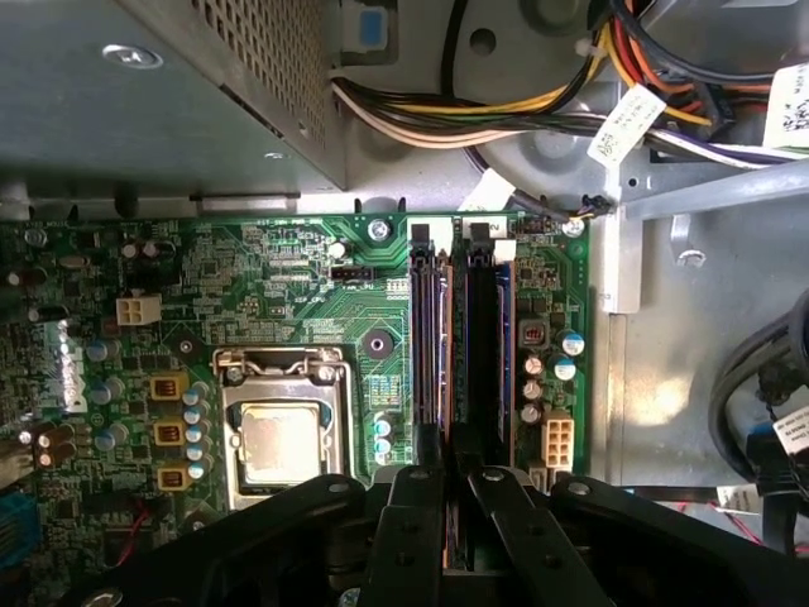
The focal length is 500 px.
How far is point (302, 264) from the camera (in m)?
0.190
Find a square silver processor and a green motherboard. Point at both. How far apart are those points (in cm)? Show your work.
Square silver processor: at (279, 430), depth ≈ 19.3 cm
Green motherboard: at (197, 366), depth ≈ 19.5 cm
Gap across the image ≈ 4.1 cm
Depth gap = 19.5 - 19.3 = 0.2 cm
Distance = √(gap across the image² + depth gap²) = √(4.1² + 0.2²) = 4.1 cm
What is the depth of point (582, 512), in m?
0.102
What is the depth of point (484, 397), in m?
0.173
